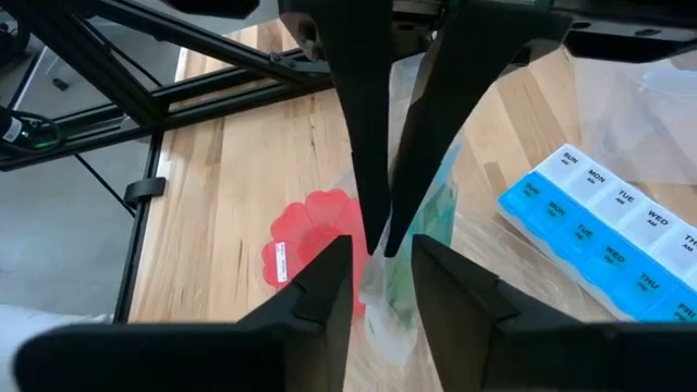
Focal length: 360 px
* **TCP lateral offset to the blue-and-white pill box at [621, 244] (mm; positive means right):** 206
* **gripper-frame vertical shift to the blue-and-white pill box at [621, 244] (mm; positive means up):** -78
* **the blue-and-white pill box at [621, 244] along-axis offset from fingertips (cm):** 14.9
